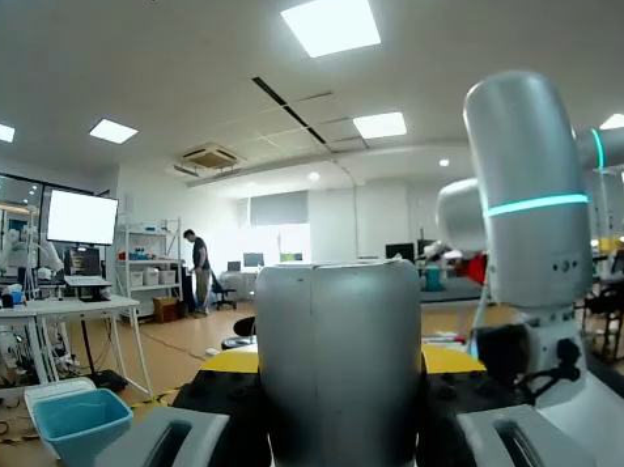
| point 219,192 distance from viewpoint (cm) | 556.3 |
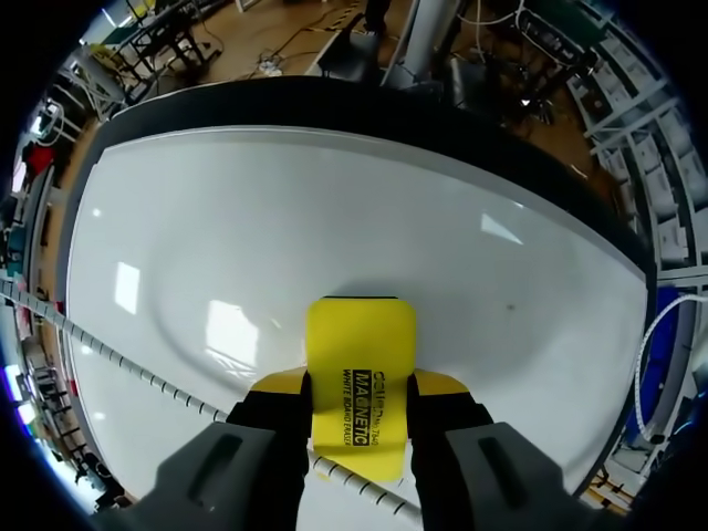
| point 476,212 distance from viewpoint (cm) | 13.8 |
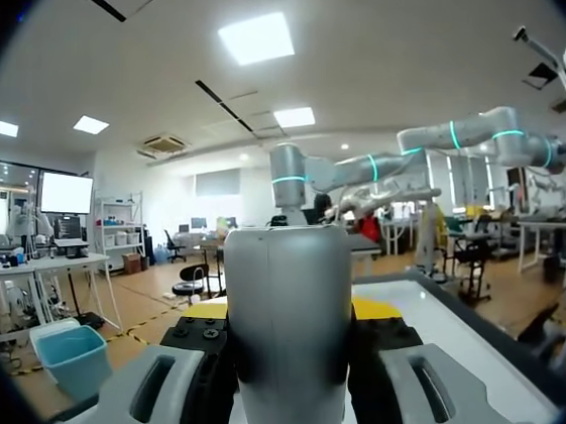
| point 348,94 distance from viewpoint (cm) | 253.2 |
